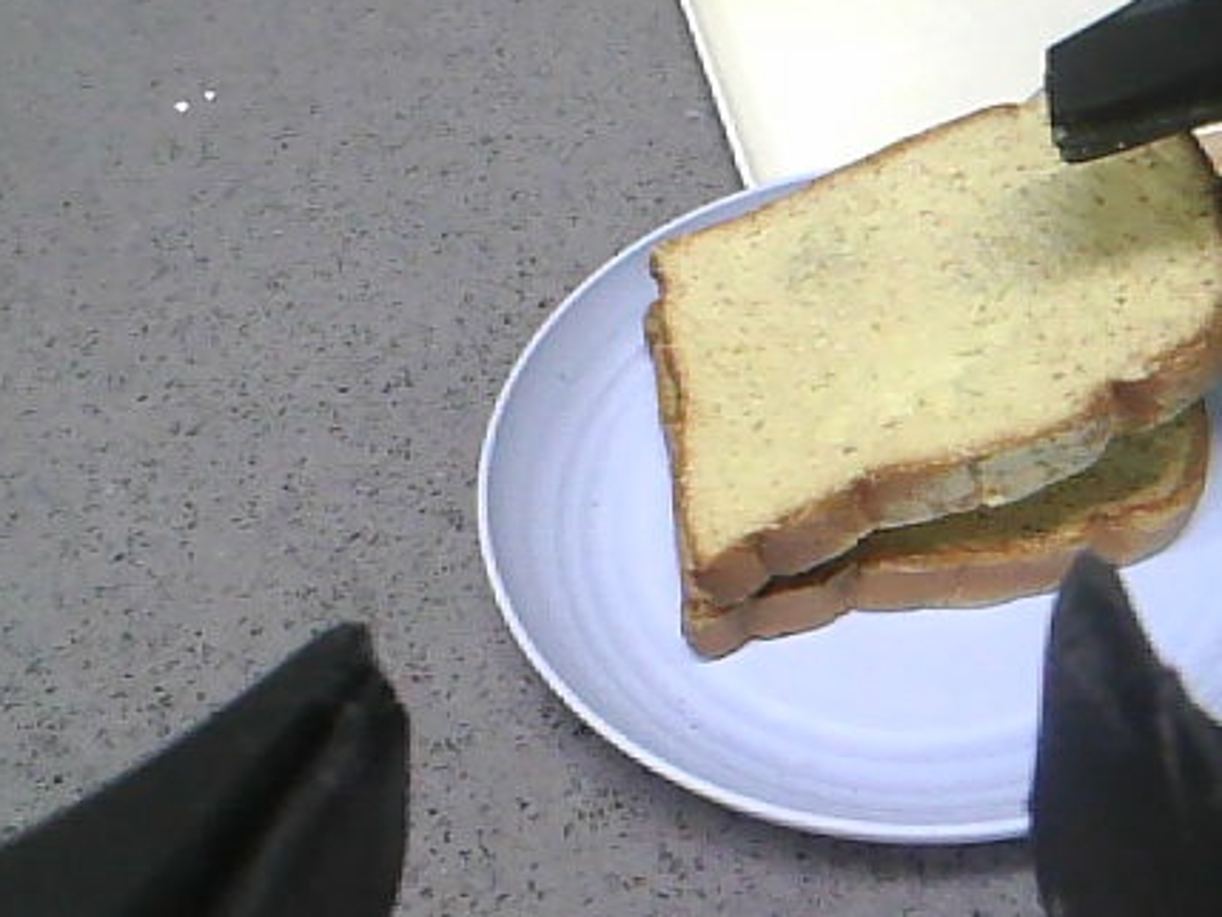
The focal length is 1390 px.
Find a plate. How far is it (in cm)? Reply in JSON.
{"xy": [878, 724], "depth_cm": 33.2}
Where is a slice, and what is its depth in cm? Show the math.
Pixel: (1120, 511)
Edge pixels: (708, 656), (1207, 467)
Span in pixels = √((1207 - 708)² + (656 - 467)²) = 534 px
Real span ≈ 13.2 cm
Depth = focal length × real span / span in pixels = 1390 × 13.2 / 534 = 34.4 cm
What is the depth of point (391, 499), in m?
0.403
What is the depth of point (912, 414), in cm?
32.0
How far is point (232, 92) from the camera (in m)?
0.566
